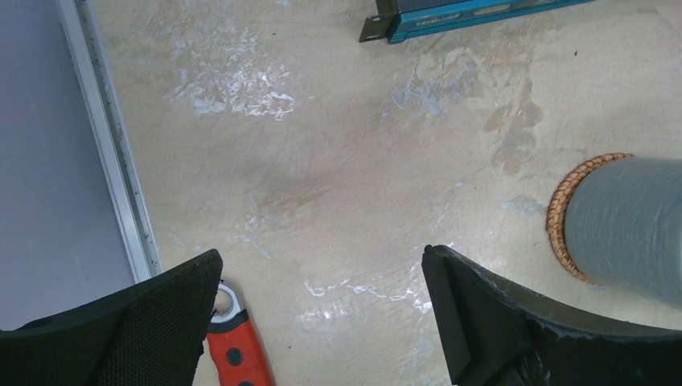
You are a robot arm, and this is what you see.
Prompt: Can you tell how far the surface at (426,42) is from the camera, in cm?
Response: Close to 25.5 centimeters.

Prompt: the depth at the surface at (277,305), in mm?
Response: 266 millimeters.

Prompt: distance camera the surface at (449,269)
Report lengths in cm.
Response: Looks like 11.8 centimeters.

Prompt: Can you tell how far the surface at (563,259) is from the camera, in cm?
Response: Looks like 27.7 centimeters.

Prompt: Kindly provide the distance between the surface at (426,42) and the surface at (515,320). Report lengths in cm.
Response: 23.0 centimeters

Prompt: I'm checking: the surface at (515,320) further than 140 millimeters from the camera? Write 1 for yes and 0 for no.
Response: 0

